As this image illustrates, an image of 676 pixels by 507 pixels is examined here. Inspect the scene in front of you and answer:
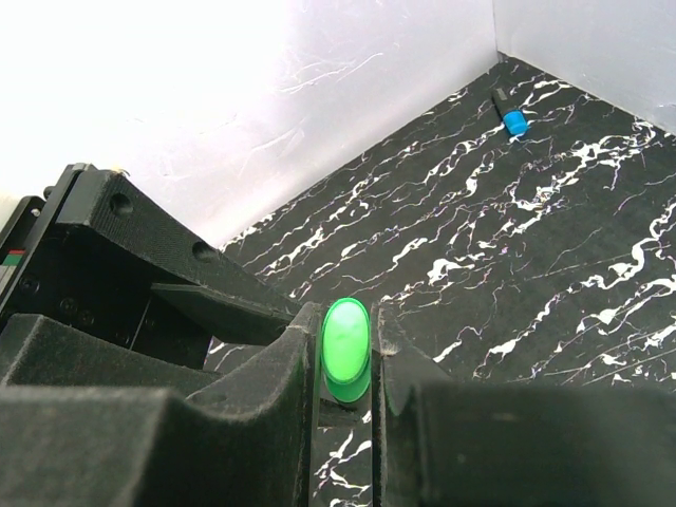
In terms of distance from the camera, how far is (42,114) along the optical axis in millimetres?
523

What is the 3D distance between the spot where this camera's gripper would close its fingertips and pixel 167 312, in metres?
0.08

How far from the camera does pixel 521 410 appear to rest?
3.2 centimetres

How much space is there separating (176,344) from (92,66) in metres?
0.45

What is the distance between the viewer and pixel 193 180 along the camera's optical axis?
2.146 ft

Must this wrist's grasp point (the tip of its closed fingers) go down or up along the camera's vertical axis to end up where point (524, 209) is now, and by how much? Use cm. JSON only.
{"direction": "up", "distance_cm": 7.4}

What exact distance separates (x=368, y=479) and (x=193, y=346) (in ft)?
1.03

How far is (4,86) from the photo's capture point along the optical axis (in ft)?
1.62

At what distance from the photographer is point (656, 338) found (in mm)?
422

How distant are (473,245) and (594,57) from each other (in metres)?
0.33

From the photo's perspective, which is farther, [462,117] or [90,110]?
[462,117]

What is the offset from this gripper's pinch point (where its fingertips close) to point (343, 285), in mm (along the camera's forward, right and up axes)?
(437, 5, -22)

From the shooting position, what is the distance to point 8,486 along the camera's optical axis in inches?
1.23

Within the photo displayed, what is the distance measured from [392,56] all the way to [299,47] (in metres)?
0.15

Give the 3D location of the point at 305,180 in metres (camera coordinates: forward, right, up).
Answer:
(0.721, -0.048, 0.114)

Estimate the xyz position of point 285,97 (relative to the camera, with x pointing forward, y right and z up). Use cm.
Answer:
(64.5, -7.1, 21.6)

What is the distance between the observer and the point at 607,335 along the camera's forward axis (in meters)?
0.44

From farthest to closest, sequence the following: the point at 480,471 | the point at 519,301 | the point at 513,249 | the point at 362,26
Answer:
the point at 362,26 > the point at 513,249 > the point at 519,301 > the point at 480,471

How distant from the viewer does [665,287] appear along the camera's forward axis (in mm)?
447

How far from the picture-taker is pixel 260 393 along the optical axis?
0.251ft

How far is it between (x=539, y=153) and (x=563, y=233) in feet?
0.46

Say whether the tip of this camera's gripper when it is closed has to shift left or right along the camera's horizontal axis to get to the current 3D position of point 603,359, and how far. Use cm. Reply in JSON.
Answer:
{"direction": "right", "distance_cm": 25.8}

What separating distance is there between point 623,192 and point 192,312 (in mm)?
537

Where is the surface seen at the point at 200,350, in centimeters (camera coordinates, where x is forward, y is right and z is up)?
(20.0, -5.8, -4.1)

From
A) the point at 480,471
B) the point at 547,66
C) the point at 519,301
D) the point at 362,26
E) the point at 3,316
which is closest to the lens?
the point at 480,471

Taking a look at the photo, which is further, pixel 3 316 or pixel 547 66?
pixel 547 66

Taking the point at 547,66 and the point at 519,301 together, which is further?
the point at 547,66
